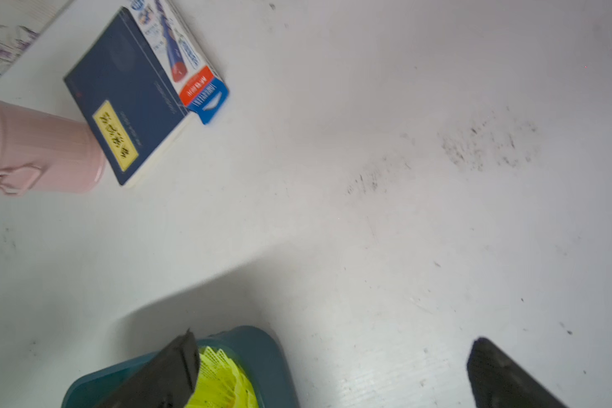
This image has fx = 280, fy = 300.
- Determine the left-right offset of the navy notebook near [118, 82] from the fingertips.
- Roughly 266 mm to the left for the navy notebook near [118, 82].
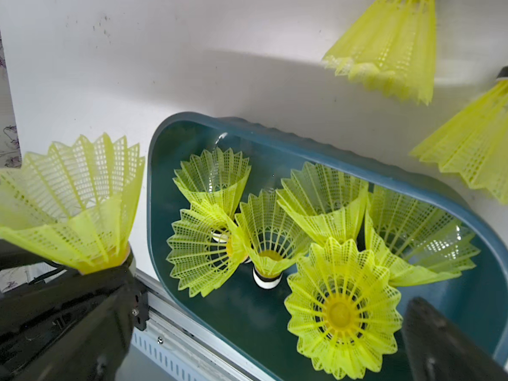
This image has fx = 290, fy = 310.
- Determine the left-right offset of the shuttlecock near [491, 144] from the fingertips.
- Roughly 107 mm to the right for the shuttlecock near [491, 144].
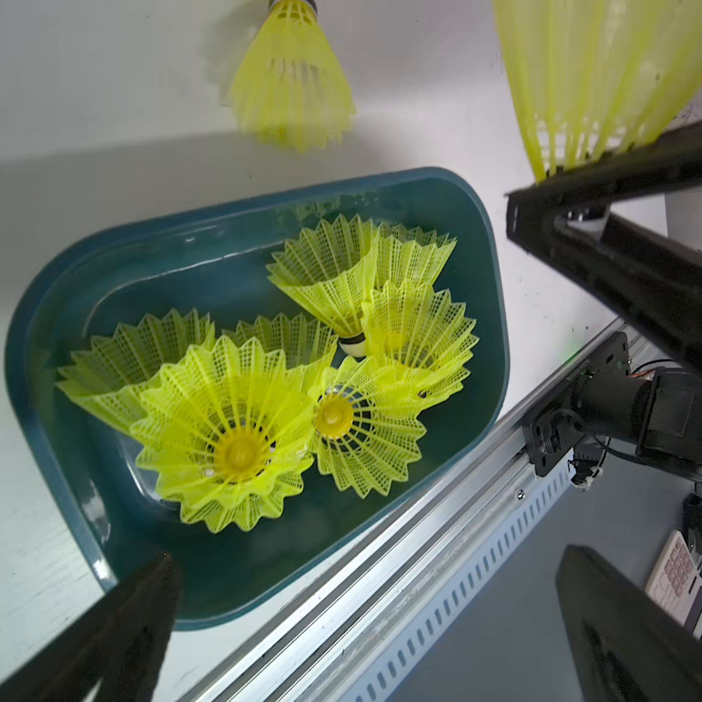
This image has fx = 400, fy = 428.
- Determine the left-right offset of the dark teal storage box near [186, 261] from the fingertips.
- Roughly 98 mm to the left for the dark teal storage box near [186, 261].
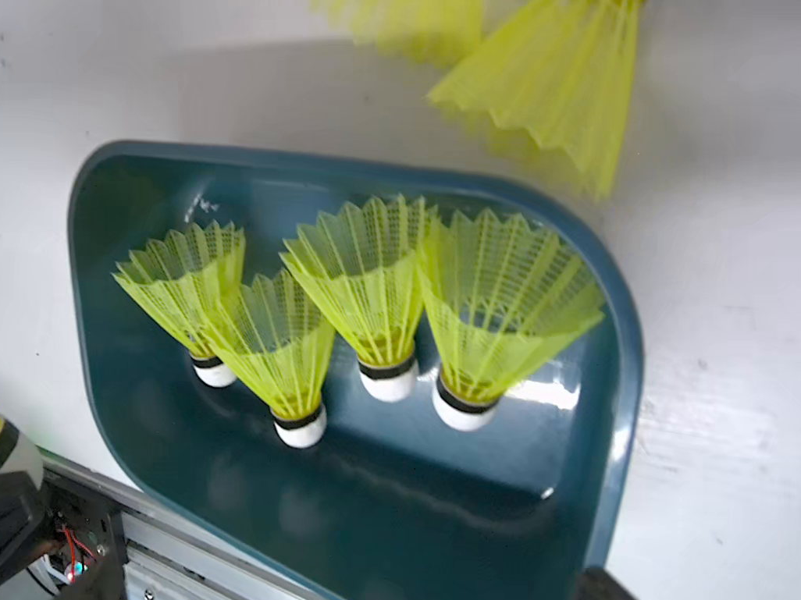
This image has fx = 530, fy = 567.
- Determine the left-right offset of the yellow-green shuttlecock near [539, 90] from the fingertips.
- Roughly 56 mm to the right for the yellow-green shuttlecock near [539, 90].
